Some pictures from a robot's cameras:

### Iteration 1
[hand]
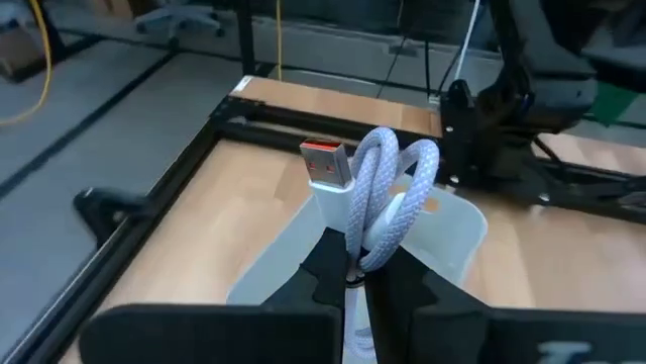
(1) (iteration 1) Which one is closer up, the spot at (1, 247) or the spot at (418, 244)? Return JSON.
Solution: {"result": "spot at (418, 244)"}

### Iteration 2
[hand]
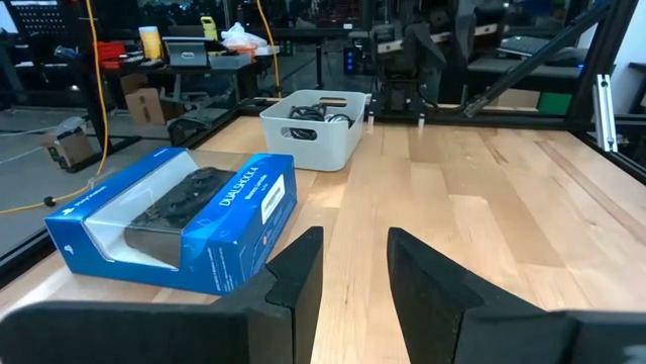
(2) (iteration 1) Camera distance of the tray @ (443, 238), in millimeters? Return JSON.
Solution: {"result_mm": 306}
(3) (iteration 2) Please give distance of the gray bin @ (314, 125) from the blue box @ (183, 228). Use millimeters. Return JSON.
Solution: {"result_mm": 251}
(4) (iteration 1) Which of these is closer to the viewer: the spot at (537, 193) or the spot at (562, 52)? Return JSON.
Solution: {"result": "spot at (562, 52)"}
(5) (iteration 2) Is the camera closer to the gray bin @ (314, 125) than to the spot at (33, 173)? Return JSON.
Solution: {"result": true}
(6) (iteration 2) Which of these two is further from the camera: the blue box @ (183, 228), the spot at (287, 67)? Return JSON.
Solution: {"result": "spot at (287, 67)"}
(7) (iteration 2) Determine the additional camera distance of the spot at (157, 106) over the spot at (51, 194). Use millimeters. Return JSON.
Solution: {"result_mm": 989}
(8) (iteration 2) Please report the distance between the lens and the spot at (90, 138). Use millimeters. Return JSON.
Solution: {"result_mm": 2655}
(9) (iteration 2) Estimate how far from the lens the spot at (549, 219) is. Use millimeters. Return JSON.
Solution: {"result_mm": 405}
